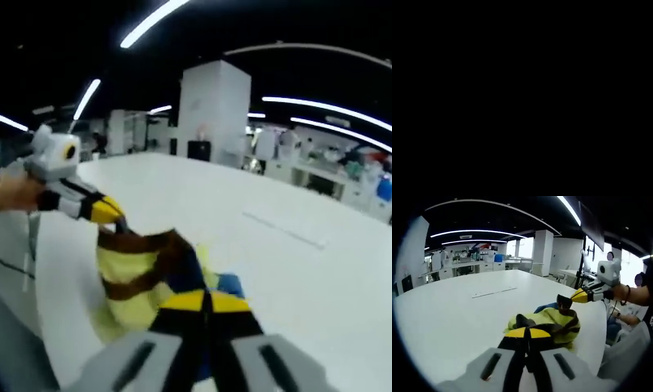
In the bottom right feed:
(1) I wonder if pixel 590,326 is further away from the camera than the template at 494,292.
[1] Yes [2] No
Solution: 2
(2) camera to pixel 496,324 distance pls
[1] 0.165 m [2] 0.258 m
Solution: 2
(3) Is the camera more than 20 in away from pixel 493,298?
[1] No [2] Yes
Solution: 1
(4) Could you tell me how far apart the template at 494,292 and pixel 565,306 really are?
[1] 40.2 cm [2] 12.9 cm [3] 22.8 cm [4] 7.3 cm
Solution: 1
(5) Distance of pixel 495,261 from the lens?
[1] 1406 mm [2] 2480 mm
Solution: 2
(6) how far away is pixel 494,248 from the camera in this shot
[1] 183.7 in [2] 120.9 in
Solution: 1
